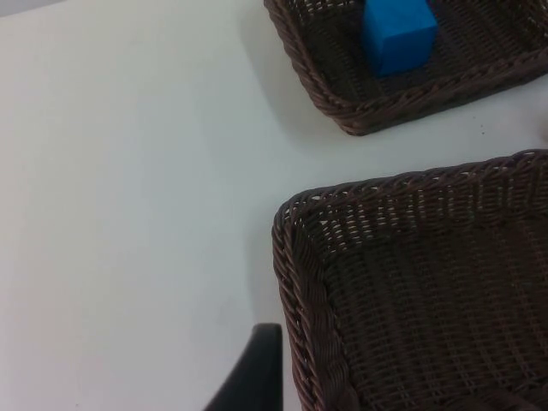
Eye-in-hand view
From where the picture was taken, the point at (x=464, y=74) is about forty-three centimetres away.
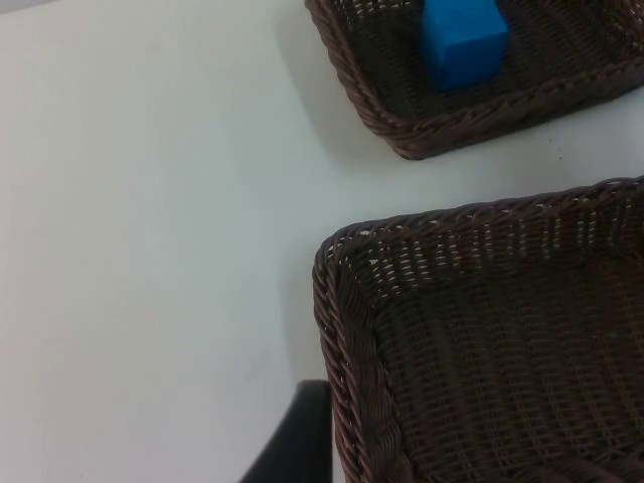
From where the picture was taken, the point at (x=558, y=201) is about forty centimetres away.
